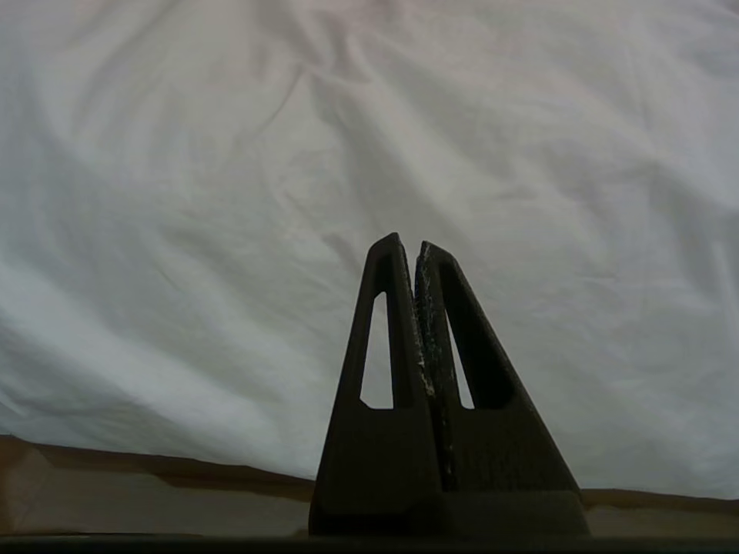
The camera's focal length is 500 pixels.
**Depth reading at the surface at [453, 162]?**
30.1 cm

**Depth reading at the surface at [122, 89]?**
32.2 cm

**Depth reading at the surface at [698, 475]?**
32.9 cm

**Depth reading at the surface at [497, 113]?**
30.9 cm

